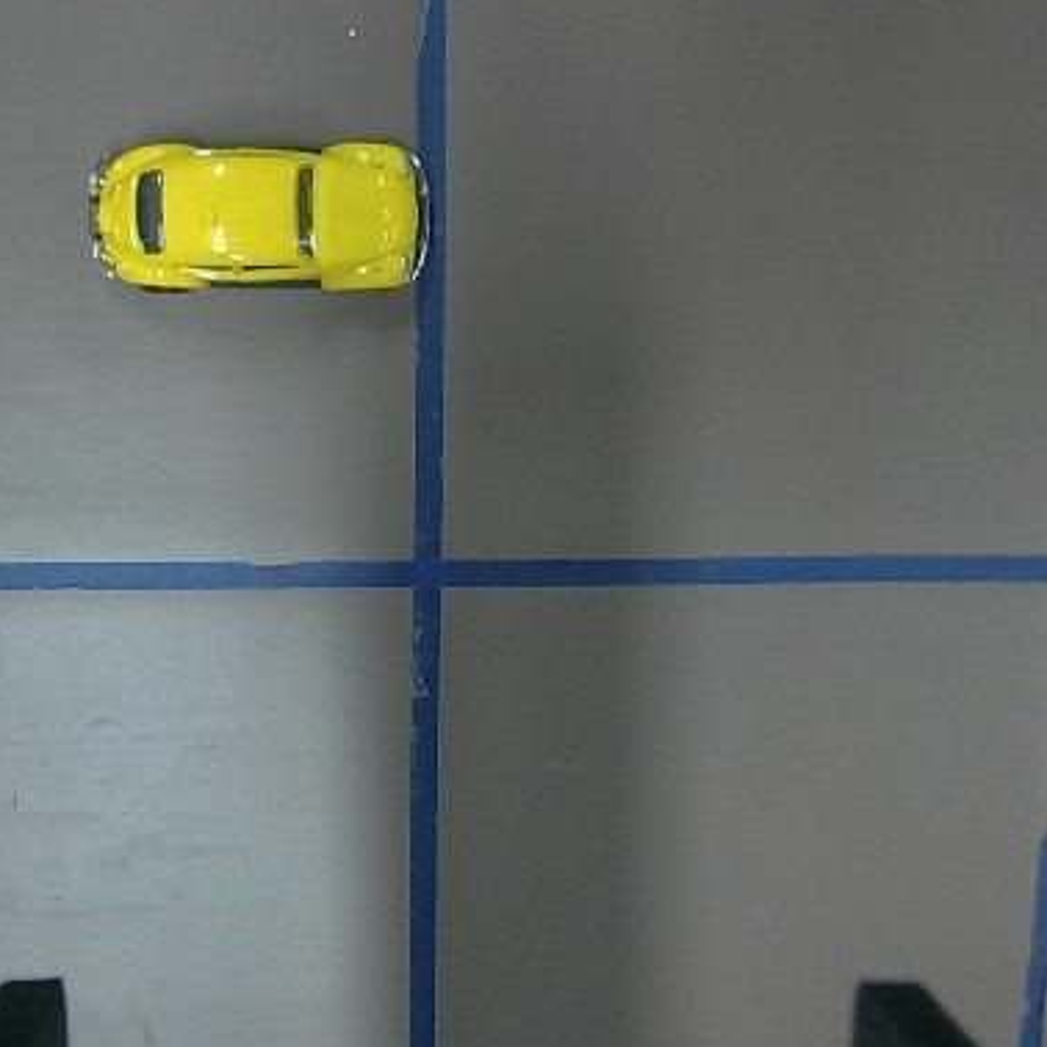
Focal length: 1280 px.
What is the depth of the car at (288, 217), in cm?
42.9
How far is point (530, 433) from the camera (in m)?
0.459
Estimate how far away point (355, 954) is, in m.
0.492
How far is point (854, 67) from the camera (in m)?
0.441
